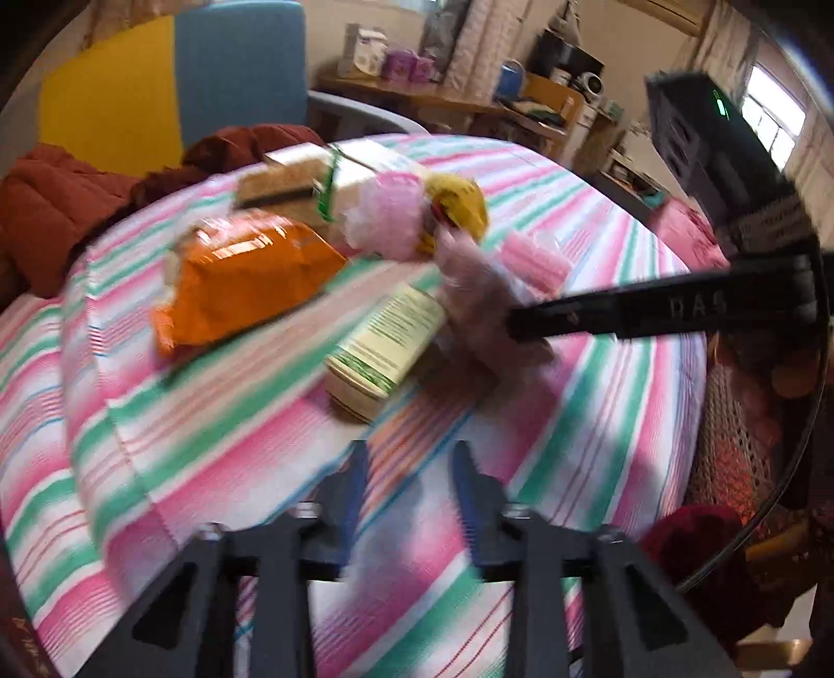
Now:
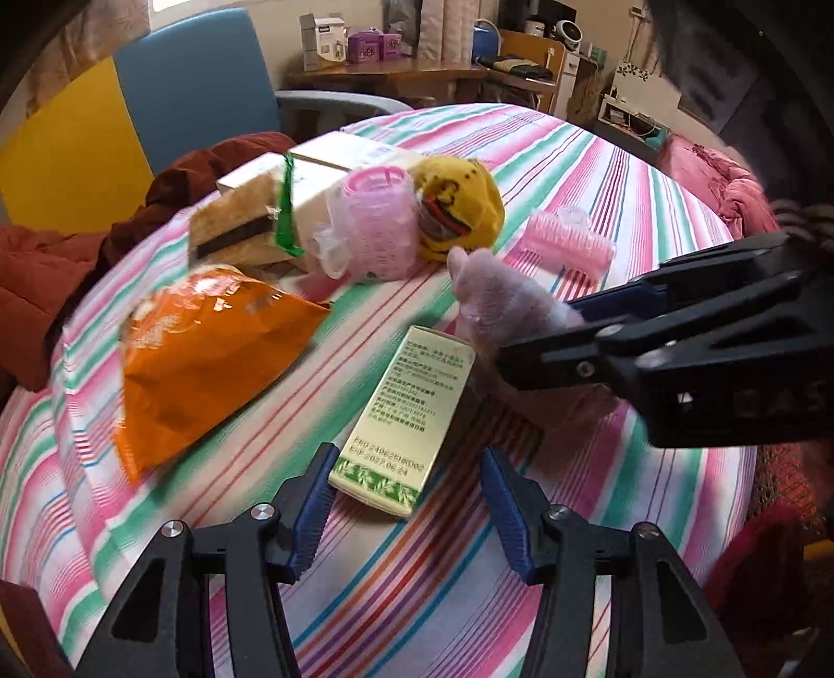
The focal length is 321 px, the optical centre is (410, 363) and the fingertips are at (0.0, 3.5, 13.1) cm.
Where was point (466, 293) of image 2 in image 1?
[450, 267]
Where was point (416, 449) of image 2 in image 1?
[396, 356]
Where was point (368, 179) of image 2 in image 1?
[392, 180]
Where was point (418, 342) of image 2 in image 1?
[409, 294]
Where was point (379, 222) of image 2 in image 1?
[394, 212]
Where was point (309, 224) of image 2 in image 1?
[342, 203]
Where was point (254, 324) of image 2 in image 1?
[296, 255]
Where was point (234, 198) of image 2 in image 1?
[286, 170]
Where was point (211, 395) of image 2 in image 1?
[244, 303]
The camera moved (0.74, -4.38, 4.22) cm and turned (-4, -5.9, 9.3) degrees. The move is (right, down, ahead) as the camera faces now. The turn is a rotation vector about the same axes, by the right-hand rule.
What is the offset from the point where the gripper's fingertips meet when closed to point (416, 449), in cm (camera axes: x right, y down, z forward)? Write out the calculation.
Match in image 1: (396, 356)
Lens distortion: small
With the camera's turn undone = (396, 356) rotated by (4, 5.9, -9.3) degrees = (426, 333)
Shift in y = 333 - 449 = -116 px
Pixels from centre = 333 - 363 = -30 px
Depth = (focal length * move down - pixels from centre * move ahead) / shift = (321 * (-4.38) - (-30) * 4.22) / (-116) = (-1405.98 - (-126.6)) / (-116) = -1279.38 / (-116) = 11.0 cm
Right of the camera = (x - centre x) * depth / focal length = (416 - 410) * 11.0 / 321 = 0.2 cm
Down from the camera = (y - centre y) * depth / focal length = (449 - 363) * 11.0 / 321 = 2.9 cm
From the fingertips = (right, down, depth) - fingertips = (0.2, 2.9, 11.0) - (0.0, 3.5, 13.1) = (0.2, -0.6, -2.1) cm
Would closing now pinch that exact spot? yes
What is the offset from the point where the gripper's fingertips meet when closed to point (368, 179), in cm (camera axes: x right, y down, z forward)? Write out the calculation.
Match in image 1: (392, 180)
Lens distortion: too large to triangulate
Depth by eye: about 14.5 cm
Right of the camera: about -2.2 cm
Down from the camera: about -9.5 cm
From the fingertips = (right, down, depth) - fingertips = (-2.2, -9.5, 14.5) - (0.0, 3.5, 13.1) = (-2.2, -13.0, 1.4) cm
Would closing now pinch that exact spot? no
